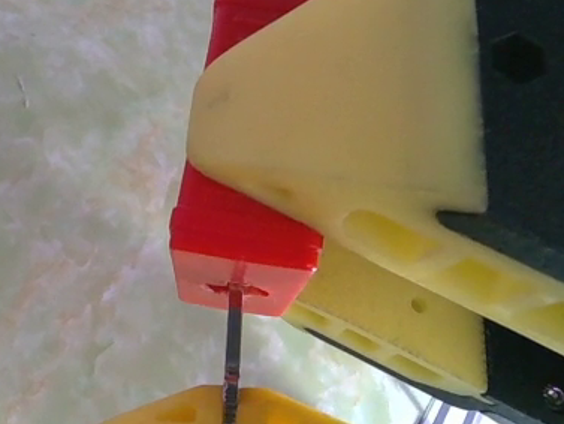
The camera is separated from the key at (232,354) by 91 millimeters.
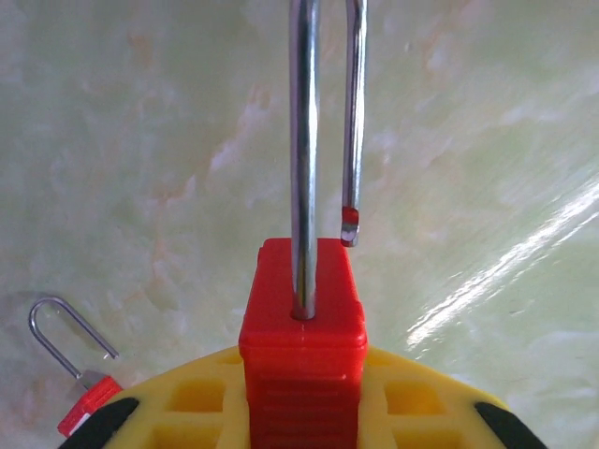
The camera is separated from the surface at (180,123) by 159 millimeters.
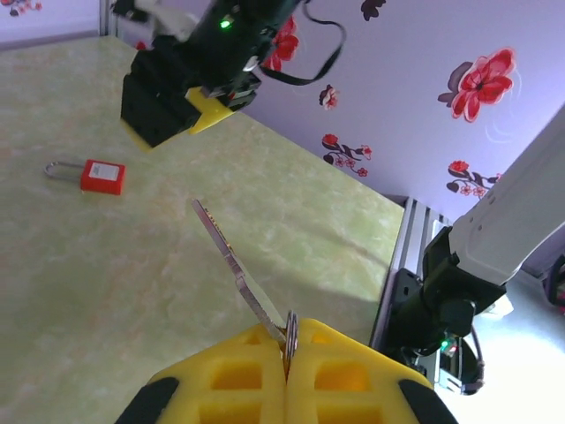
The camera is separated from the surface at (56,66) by 579 millimeters.
